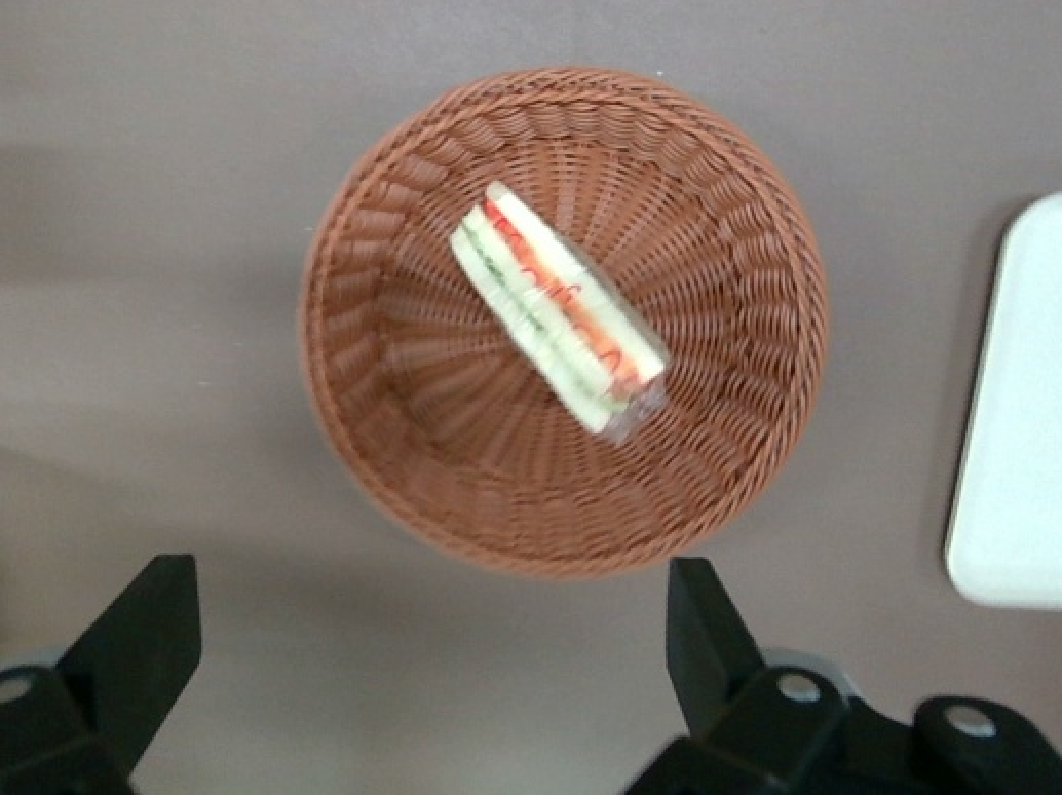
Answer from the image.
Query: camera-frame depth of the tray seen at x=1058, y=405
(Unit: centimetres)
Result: 49.5 cm.
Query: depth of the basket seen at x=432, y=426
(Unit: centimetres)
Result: 50.5 cm.
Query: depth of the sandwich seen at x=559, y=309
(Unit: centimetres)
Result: 40.0 cm.
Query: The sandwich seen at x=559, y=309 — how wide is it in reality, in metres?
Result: 0.055 m.
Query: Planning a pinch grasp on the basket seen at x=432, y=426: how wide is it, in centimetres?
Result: 29.0 cm.
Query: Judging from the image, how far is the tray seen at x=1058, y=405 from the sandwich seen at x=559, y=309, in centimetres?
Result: 33.9 cm.
